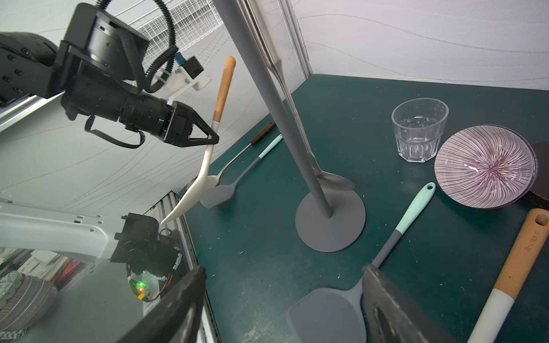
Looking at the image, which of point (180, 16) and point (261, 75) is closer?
point (261, 75)

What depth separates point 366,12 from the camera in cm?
54.6

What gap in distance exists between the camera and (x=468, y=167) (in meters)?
0.322

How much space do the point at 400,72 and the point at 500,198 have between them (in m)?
0.439

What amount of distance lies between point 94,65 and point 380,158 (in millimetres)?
505

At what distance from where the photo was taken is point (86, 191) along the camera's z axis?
1.913ft

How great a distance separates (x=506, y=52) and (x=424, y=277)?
1.558ft

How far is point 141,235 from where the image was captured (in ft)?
1.256

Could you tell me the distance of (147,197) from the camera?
680mm

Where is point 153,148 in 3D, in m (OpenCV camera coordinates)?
(-0.425, -0.059, 0.640)

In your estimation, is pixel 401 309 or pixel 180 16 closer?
pixel 401 309

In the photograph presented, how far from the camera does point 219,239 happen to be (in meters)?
0.474

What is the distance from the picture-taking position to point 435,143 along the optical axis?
35.3 cm

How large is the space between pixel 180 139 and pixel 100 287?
1.732 feet

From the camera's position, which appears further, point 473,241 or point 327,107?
point 327,107

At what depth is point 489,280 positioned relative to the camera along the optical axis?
0.804 ft

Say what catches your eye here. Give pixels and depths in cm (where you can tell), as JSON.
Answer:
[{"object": "steel utensil", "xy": [332, 181]}, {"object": "spatula", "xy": [204, 166]}, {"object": "kitchen utensil rack", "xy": [282, 119], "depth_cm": 23.4}]

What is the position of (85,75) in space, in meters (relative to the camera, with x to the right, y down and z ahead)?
(-0.249, -0.108, 0.243)
